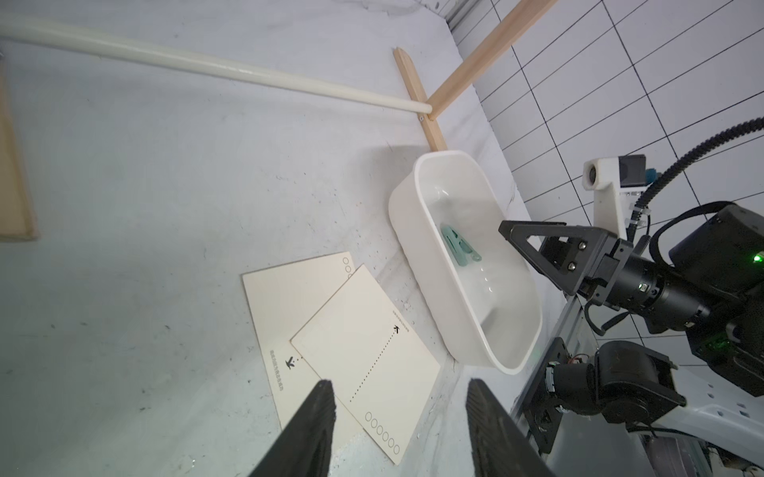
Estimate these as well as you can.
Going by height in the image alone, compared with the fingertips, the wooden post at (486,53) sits higher.
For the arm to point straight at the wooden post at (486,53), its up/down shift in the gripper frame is 5 inches up.
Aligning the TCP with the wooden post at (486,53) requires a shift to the right.
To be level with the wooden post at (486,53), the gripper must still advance 14 inches.
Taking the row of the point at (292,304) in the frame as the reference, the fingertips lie below it.
